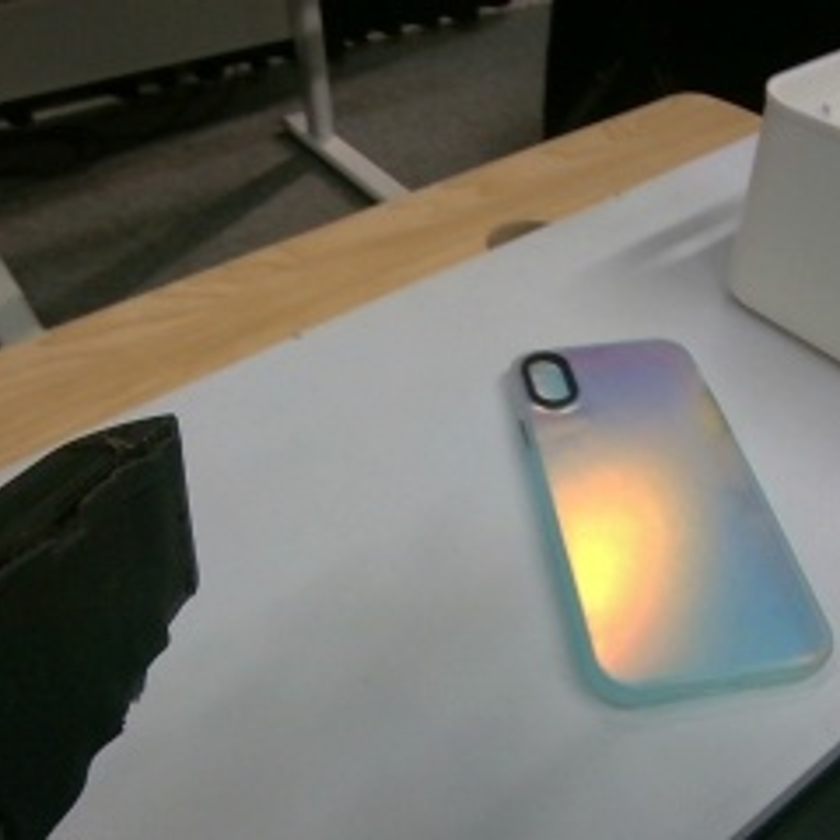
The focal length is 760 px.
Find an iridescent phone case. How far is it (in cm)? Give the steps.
Pixel: (659, 516)
Opposite edges: (548, 542), (760, 493)
Span in the image = √((760 - 548)² + (542 - 493)²) = 218 px
Real span ≈ 7.7 cm
Distance = focal length · real span / span in the image = 760 · 7.7 / 218 = 26.8 cm
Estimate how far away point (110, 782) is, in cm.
19.4
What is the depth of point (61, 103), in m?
1.762
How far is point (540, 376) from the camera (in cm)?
29.6
